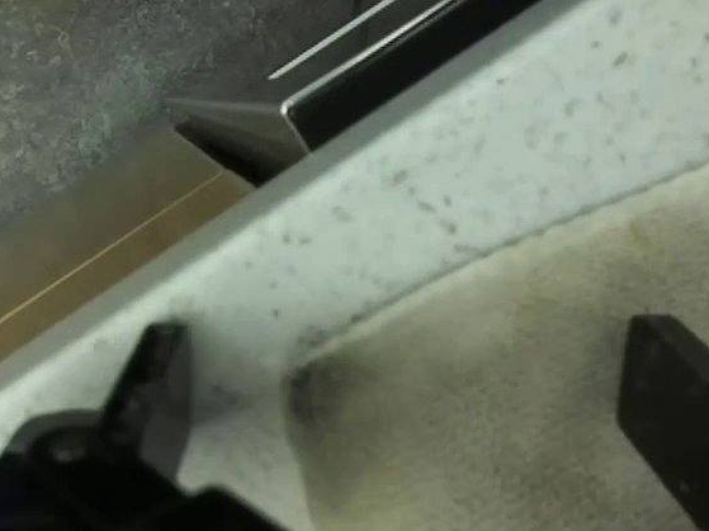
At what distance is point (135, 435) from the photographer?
0.406 feet

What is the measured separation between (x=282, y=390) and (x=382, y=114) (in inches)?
2.15

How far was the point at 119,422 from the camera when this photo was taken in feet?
0.404

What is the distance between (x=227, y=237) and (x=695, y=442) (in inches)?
3.19

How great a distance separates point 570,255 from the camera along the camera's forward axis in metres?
0.171

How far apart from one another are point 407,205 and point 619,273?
0.040 meters

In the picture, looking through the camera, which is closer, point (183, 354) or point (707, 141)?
point (183, 354)

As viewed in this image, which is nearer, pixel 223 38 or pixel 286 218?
pixel 286 218

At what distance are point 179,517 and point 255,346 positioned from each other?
0.221 ft

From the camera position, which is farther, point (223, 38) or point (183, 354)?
point (223, 38)

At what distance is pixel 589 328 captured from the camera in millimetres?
174

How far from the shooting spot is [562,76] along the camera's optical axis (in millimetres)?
167

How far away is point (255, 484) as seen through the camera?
16.6 cm

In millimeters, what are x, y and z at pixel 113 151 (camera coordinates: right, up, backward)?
(-269, 128, -1010)

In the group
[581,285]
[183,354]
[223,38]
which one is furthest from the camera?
[223,38]

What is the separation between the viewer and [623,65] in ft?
0.557

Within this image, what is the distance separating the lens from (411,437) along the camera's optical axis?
0.168 m

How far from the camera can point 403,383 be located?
0.166m

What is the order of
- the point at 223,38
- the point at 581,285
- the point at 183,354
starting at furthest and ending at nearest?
1. the point at 223,38
2. the point at 581,285
3. the point at 183,354

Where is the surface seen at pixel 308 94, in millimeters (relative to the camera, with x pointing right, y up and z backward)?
(-11, 40, -219)

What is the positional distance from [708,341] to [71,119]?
2.992ft

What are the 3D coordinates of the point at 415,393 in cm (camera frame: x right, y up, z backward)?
(1.0, -2.2, -16.7)
